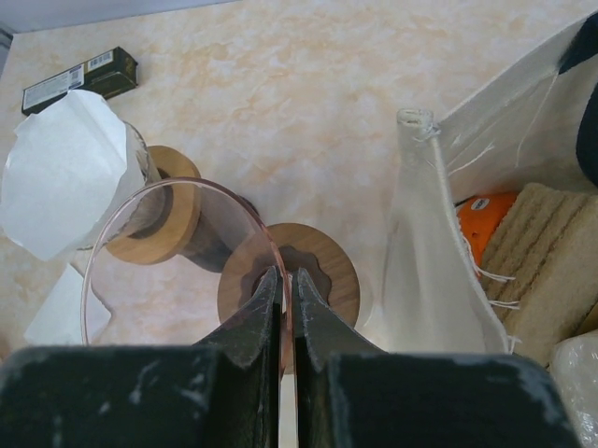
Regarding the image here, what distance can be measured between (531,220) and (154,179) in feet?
0.79

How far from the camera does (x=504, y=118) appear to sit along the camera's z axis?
14.7cm

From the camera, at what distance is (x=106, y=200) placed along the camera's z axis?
0.695 ft

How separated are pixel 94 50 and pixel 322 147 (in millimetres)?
445

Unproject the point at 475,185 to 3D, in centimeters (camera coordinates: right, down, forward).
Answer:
(12.2, -2.9, 25.1)

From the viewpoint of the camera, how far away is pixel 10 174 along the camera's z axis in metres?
0.24

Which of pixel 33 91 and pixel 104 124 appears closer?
pixel 104 124

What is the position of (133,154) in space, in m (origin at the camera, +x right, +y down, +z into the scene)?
(-0.101, -0.044, 0.223)

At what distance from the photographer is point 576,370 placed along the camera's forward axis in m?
0.19

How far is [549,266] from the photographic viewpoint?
196 millimetres

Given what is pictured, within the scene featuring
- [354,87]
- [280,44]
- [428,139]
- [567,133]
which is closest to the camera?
[428,139]

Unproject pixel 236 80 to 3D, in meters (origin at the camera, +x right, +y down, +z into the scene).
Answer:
(-0.082, -0.193, 0.481)

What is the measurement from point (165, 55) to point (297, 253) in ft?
1.45

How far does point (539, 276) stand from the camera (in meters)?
0.20

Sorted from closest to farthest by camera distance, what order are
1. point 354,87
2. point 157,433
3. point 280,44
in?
point 157,433, point 354,87, point 280,44

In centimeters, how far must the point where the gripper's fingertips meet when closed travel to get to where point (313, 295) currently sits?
3.9

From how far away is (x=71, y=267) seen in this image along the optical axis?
502 millimetres

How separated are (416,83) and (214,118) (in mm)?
253

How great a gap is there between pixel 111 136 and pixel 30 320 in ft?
1.41

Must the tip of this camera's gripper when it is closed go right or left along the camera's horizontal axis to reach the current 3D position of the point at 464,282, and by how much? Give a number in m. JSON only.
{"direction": "right", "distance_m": 0.059}

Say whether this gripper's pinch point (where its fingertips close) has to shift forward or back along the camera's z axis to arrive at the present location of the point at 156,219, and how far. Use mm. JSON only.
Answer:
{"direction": "forward", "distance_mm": 39}

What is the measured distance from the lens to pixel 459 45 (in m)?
0.39

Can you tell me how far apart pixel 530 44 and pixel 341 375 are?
1.495ft

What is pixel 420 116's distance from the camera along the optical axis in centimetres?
11.5

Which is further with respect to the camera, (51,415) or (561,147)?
(561,147)

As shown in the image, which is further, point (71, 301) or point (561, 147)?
point (71, 301)

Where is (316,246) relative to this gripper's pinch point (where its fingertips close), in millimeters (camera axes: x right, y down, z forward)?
(15, -7, 92)
